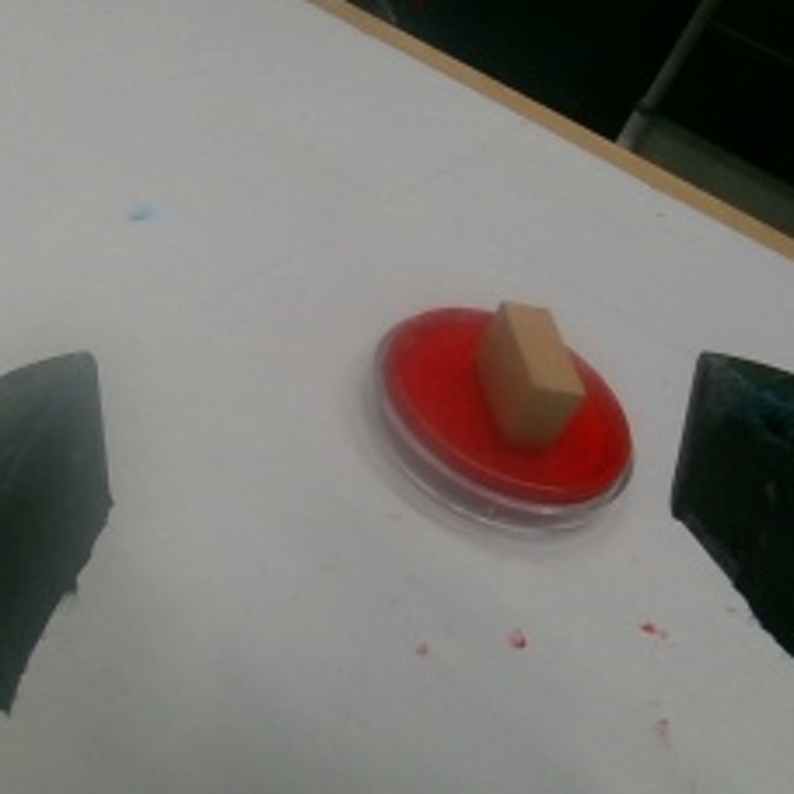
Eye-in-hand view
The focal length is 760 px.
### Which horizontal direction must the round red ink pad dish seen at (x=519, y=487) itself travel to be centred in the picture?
left

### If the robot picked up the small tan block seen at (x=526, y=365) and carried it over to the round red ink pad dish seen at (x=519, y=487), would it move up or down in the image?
down

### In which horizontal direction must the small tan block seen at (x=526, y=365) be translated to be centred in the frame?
left

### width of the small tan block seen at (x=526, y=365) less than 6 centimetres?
yep

